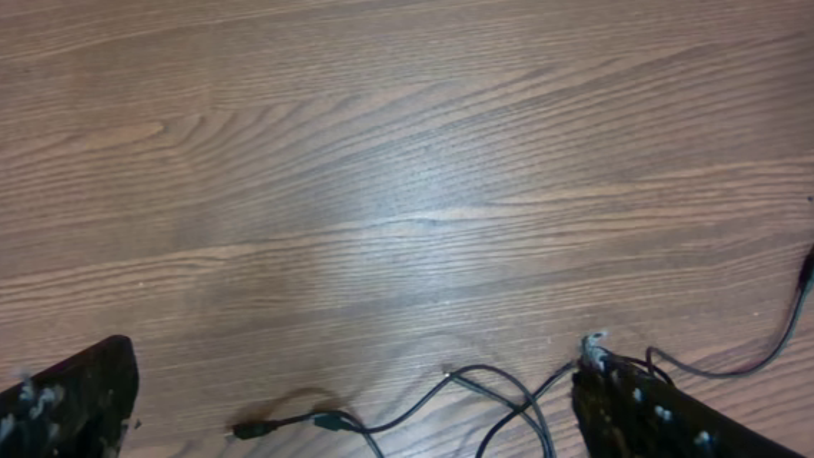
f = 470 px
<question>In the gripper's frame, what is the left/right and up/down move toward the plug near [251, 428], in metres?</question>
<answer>Move 0.096 metres left and 0.280 metres down.</answer>
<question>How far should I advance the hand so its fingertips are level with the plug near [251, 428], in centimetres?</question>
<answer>Around 20.1 centimetres forward.</answer>
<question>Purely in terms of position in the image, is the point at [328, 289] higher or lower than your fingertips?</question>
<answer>The point at [328, 289] is higher in the image.</answer>
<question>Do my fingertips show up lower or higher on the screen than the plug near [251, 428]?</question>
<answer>The fingertips are higher in the picture.</answer>
